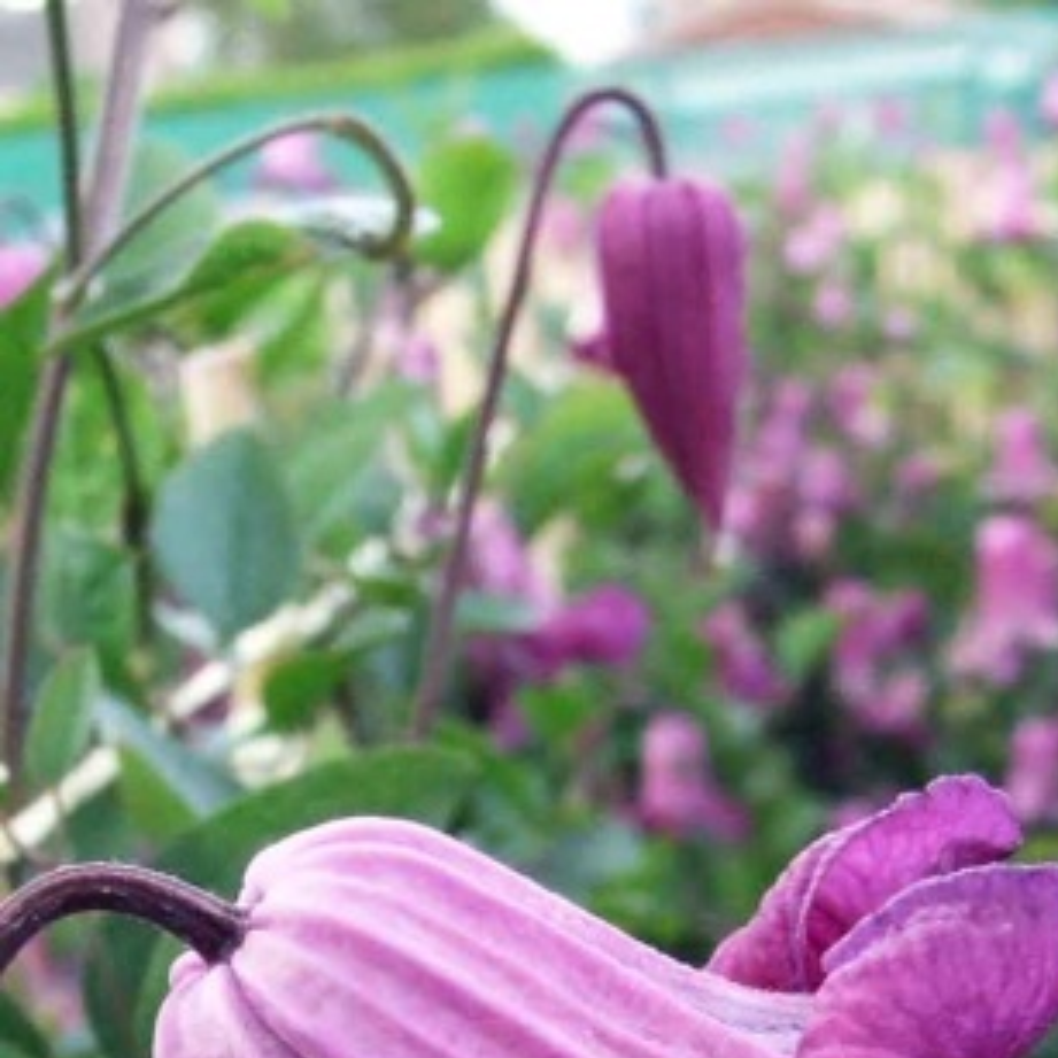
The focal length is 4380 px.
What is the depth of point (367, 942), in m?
0.21
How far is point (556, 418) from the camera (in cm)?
37.3
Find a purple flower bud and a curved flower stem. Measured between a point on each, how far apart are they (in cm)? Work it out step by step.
Purple flower bud: pixel (677, 322), depth ~ 29.4 cm
Curved flower stem: pixel (494, 384), depth ~ 28.3 cm
Gap in the image plane ~ 1.3 cm
Depth gap = 29.4 - 28.3 = 1.1 cm
Total distance = sqrt(gap in the image plane**2 + depth gap**2) = sqrt(1.3**2 + 1.1**2) = 1.7 cm
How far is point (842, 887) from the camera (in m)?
0.21
